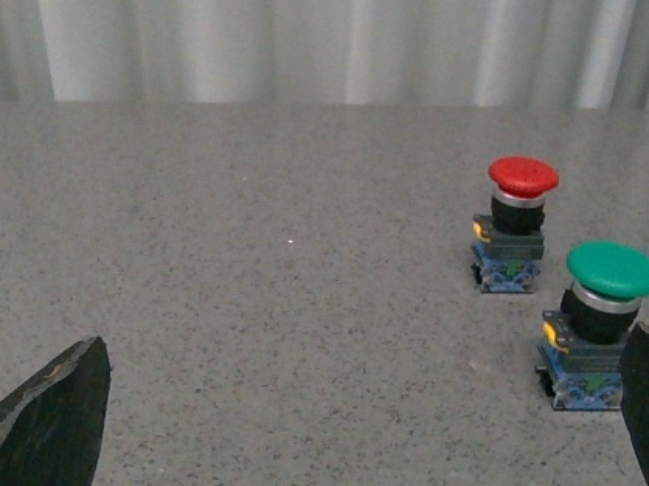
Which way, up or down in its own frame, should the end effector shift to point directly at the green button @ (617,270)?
down
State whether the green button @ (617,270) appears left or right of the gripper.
right
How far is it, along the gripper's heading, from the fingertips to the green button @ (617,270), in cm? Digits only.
13.9
